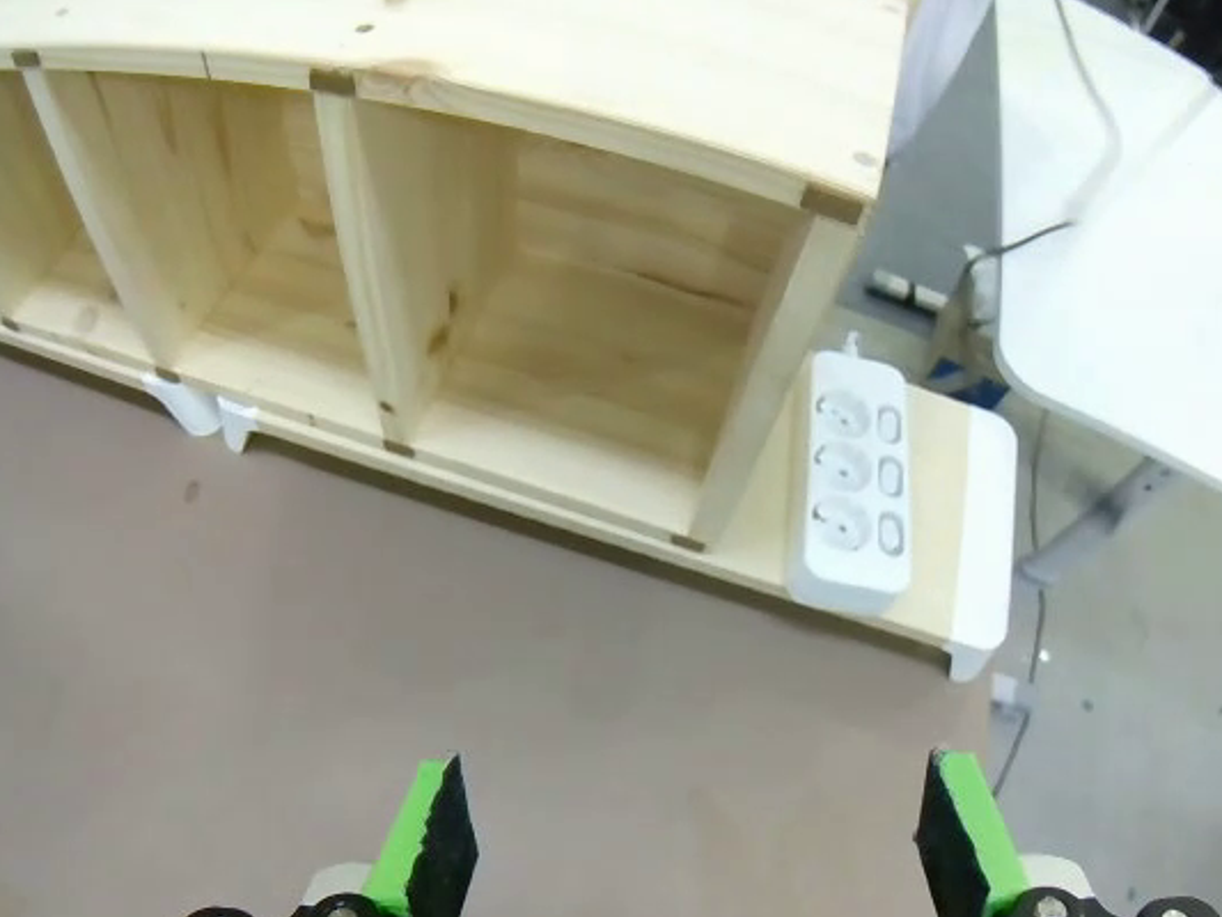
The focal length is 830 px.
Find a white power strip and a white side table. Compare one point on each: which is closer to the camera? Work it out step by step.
White power strip: at (876, 484), depth ≈ 51.5 cm
White side table: at (1179, 324), depth ≈ 83.0 cm
Depths: 51.5 < 83.0
Closer to the camera: white power strip
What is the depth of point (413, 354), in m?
0.451
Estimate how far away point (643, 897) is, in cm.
46.6
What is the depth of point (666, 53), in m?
0.280
